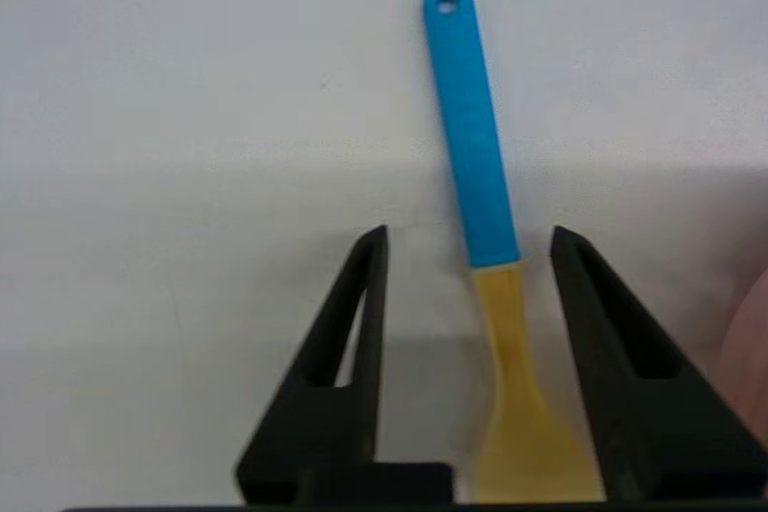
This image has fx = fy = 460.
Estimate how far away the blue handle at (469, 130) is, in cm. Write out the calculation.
Actual size ≈ 1.4 cm
Endpoints: (446, 135), (495, 126)
Apparent size = √((495 − 446)² + (135 − 126)²) = 50 px
Depth = focal length × actual size / apparent size = 460 × 1.4 / 50 = 12.9 cm
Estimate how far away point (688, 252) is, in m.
0.15
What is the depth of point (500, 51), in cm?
13.1
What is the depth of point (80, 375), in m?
0.14
